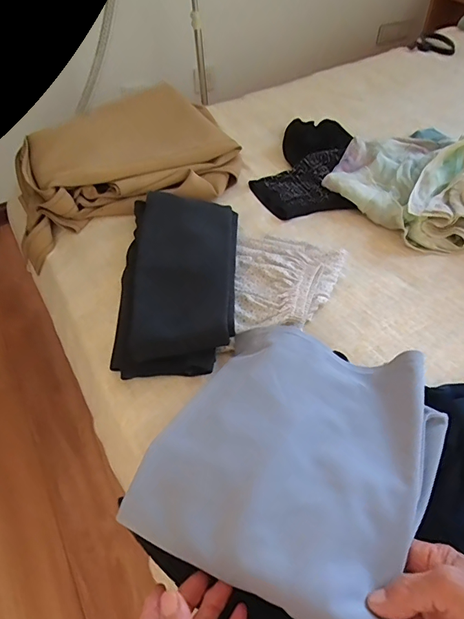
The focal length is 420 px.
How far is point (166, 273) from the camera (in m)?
0.596
